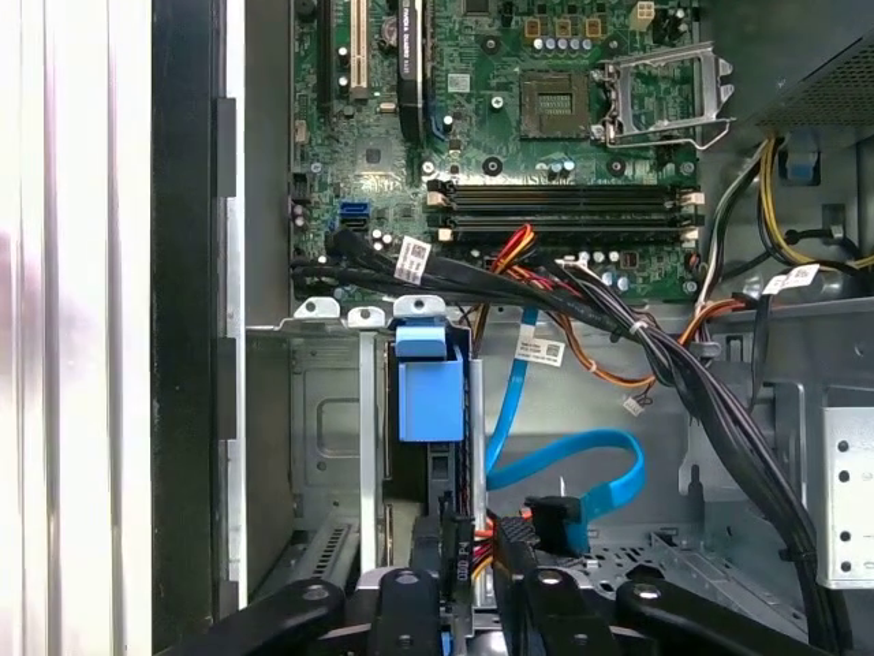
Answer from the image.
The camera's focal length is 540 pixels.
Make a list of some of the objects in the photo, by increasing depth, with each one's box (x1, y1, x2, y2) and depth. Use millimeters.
blue plastic latch: [395, 321, 447, 359]; 174 mm
perforated metal bracket: [817, 407, 874, 589]; 180 mm
blue plastic latch: [399, 347, 464, 443]; 181 mm
perforated metal bracket: [393, 295, 447, 318]; 181 mm
perforated metal bracket: [347, 306, 385, 329]; 182 mm
perforated metal bracket: [294, 297, 340, 321]; 182 mm
black cable bundle: [294, 231, 852, 653]; 217 mm
black RAM slot: [317, 0, 335, 120]; 318 mm
perforated metal bracket: [591, 42, 735, 150]; 324 mm
green motherboard: [291, 0, 698, 302]; 327 mm

